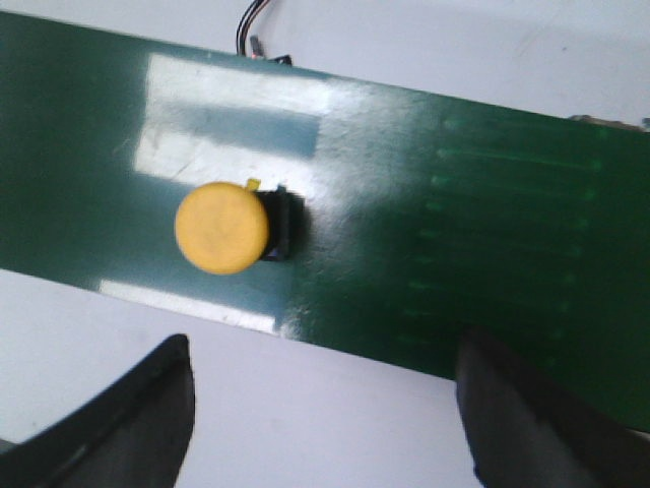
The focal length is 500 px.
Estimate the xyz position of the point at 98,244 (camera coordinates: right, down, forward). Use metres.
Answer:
(-0.127, 0.007, 0.285)

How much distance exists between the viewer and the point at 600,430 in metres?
0.07

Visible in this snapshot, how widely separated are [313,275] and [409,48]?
0.543ft

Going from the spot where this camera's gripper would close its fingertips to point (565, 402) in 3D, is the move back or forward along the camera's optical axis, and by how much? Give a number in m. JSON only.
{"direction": "back", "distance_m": 0.034}

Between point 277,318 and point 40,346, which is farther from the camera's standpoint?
point 40,346

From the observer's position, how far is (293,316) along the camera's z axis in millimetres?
275

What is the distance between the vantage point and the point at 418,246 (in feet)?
0.87

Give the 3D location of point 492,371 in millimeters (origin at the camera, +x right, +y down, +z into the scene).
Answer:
(32, 26, 94)

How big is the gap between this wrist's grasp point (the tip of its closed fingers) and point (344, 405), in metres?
0.24

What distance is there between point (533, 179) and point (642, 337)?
0.317 ft

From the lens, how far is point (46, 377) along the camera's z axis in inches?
14.55

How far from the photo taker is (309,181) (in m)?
0.27

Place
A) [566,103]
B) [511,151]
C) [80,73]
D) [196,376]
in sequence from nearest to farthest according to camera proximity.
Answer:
1. [511,151]
2. [80,73]
3. [566,103]
4. [196,376]

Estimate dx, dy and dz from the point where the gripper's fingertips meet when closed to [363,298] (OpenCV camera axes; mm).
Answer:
(19, 4, 154)

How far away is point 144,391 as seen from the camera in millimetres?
87

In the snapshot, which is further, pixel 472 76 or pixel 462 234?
pixel 472 76

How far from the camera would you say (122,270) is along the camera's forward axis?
284 millimetres

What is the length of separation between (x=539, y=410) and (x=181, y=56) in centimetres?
25.7

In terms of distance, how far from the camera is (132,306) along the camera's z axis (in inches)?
14.19

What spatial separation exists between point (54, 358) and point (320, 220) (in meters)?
0.24

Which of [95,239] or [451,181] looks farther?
[95,239]

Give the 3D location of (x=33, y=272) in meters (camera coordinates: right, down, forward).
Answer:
(-0.166, 0.023, 0.290)

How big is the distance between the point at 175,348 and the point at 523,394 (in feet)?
0.22

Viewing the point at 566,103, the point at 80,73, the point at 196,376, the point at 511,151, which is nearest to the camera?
the point at 511,151

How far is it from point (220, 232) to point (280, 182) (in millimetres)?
123

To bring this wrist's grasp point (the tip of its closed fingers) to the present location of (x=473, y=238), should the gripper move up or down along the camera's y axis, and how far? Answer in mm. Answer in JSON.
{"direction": "up", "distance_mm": 29}

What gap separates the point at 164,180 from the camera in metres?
0.28
